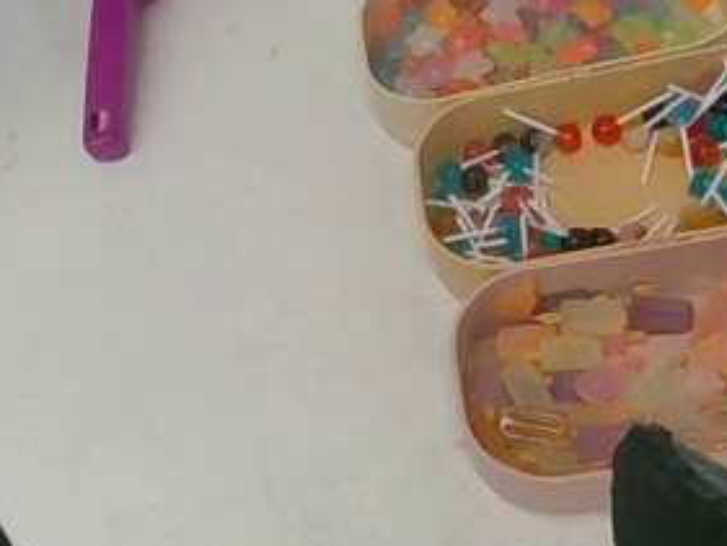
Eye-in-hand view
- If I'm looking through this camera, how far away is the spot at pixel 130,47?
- In this image, the depth of the spot at pixel 130,47 is roughly 65.1 cm.
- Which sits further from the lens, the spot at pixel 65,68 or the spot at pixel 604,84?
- In terms of distance to the camera, between the spot at pixel 604,84 and the spot at pixel 65,68 the larger belongs to the spot at pixel 65,68.
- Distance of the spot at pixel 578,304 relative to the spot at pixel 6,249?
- From the spot at pixel 6,249 to the spot at pixel 578,304 it is 31.5 cm.
